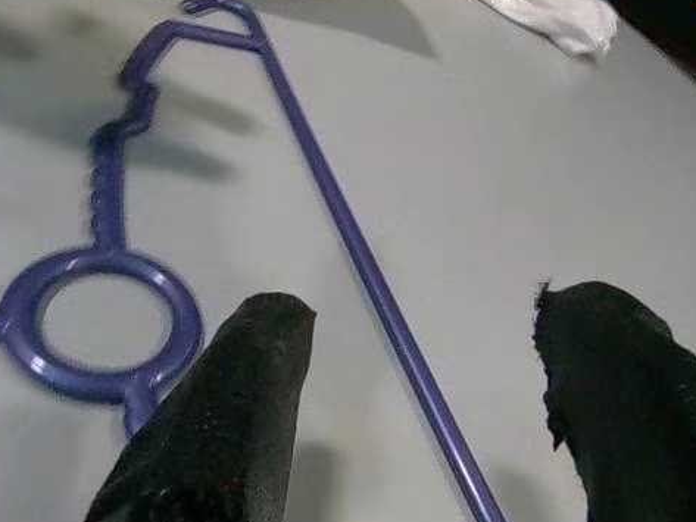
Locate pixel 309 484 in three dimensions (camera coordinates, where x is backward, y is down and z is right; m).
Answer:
(-0.142, 0.053, -0.009)

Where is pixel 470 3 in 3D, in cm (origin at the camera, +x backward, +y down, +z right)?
(-48.0, -21.2, 10.0)

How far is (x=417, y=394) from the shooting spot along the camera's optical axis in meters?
0.17

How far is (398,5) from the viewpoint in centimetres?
39.7

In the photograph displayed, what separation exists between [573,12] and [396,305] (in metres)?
0.47

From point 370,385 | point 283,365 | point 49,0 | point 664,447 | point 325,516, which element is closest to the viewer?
point 664,447

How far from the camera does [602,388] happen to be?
0.259ft

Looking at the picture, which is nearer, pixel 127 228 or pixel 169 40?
pixel 127 228

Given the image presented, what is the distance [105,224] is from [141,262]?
0.65 inches

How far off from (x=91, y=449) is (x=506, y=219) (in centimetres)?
19.1

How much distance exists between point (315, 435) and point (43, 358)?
6.6 centimetres

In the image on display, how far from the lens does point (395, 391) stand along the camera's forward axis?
171 mm

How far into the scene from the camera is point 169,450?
0.211 ft

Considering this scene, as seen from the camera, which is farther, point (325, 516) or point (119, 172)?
point (119, 172)

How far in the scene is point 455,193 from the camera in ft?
0.85

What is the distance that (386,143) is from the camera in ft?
0.87

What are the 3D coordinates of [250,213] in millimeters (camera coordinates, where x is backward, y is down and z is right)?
(-198, -16, -32)

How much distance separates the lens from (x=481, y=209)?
0.849ft

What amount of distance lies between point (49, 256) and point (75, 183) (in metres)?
0.03

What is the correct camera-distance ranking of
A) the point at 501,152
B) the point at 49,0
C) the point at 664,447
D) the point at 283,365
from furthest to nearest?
1. the point at 501,152
2. the point at 49,0
3. the point at 283,365
4. the point at 664,447

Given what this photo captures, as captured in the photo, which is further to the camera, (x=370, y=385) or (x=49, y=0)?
(x=49, y=0)

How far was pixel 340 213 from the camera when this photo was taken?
213mm

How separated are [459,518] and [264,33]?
0.23m
